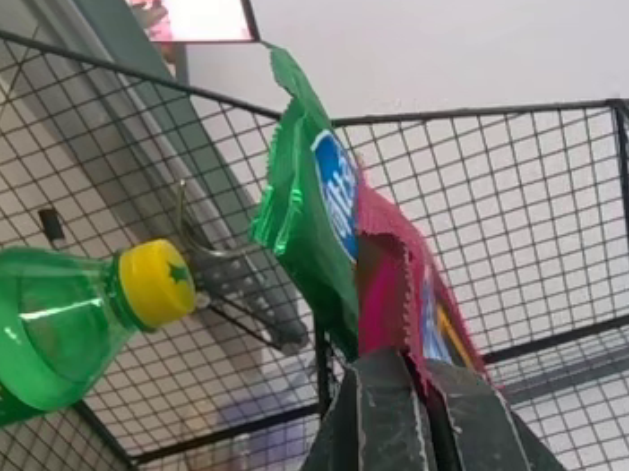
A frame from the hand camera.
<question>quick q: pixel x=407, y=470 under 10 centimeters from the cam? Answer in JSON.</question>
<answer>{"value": true}</answer>
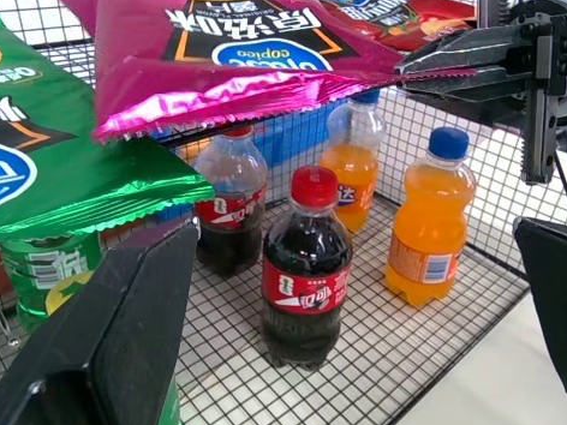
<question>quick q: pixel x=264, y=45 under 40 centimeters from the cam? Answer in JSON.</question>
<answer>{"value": true}</answer>
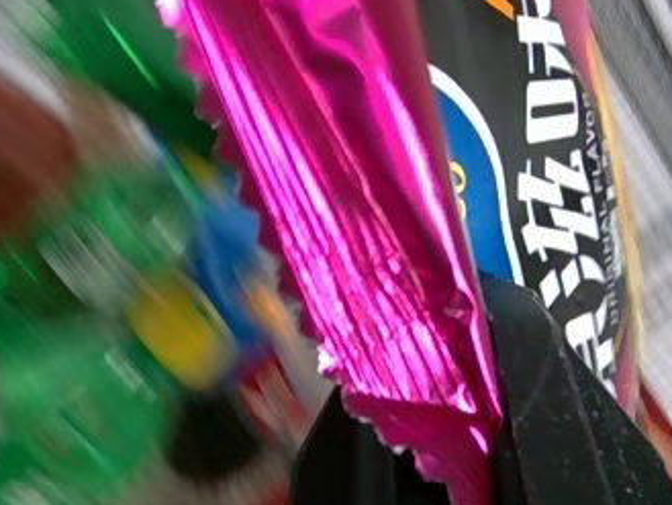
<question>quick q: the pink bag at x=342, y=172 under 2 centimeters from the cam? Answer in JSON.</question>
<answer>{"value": false}</answer>
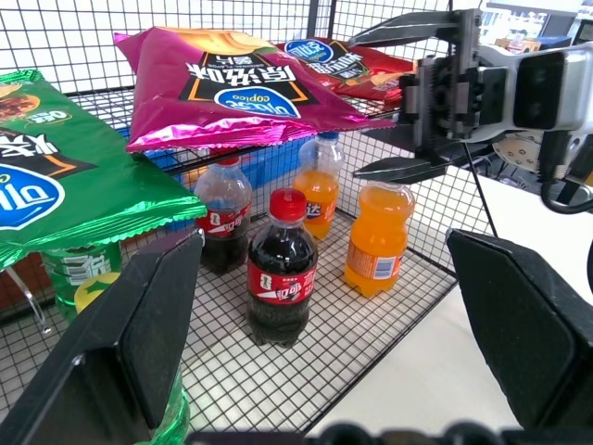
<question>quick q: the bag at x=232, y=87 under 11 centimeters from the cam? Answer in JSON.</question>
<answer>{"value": false}</answer>
